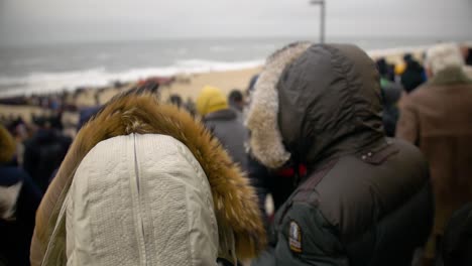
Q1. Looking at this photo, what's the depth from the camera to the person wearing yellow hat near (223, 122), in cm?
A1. The depth is 345.6 cm.

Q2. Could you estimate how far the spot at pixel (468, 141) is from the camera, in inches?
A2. The depth is 108.0 in.

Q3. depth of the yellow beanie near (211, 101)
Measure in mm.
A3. Around 3669 mm.

